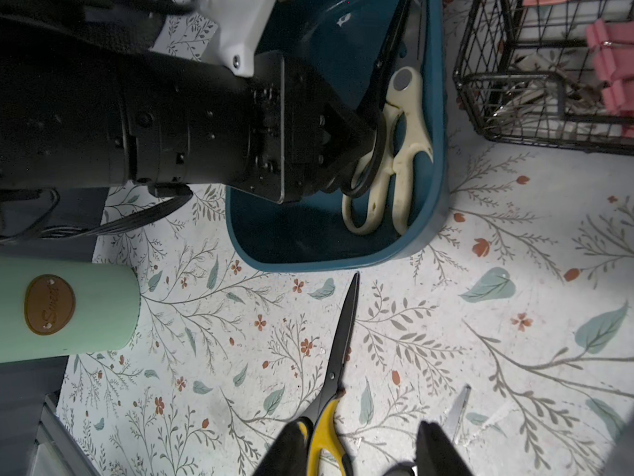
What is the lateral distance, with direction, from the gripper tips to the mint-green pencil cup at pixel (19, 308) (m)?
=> 0.335 meters left
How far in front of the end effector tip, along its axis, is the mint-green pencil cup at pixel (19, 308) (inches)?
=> 7.4 inches
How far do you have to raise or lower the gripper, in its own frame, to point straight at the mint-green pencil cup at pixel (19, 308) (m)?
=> 0.088 meters down
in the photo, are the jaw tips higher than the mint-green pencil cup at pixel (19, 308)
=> no
